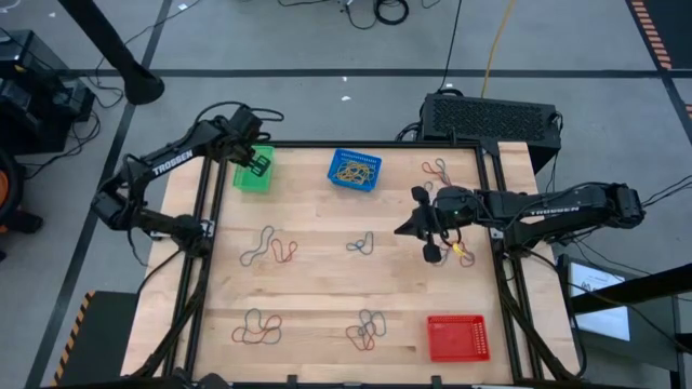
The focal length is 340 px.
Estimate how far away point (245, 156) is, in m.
0.944
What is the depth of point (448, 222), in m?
0.798
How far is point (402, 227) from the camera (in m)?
0.870
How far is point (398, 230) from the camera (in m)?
0.876
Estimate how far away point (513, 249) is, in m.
0.906
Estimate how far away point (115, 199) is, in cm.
67.8
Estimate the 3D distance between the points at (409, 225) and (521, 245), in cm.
29.9
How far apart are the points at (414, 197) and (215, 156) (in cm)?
49.3
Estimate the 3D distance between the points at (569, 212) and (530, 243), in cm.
19.4
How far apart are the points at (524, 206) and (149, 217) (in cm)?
81.4
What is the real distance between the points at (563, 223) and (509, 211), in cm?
17.9
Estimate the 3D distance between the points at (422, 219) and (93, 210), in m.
0.674
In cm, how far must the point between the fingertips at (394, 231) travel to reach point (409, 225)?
4.7
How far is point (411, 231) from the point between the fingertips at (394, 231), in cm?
5.5
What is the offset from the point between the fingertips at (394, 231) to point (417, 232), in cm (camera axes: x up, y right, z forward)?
0.3, 5.0, -5.6
